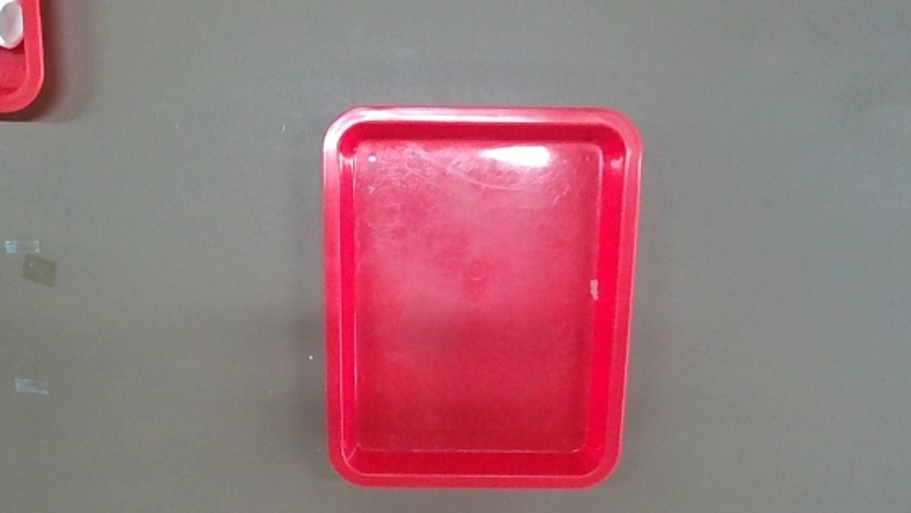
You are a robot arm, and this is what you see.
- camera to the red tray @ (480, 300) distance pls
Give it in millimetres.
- Around 568 mm.
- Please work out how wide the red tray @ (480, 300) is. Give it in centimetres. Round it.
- Around 26 cm.
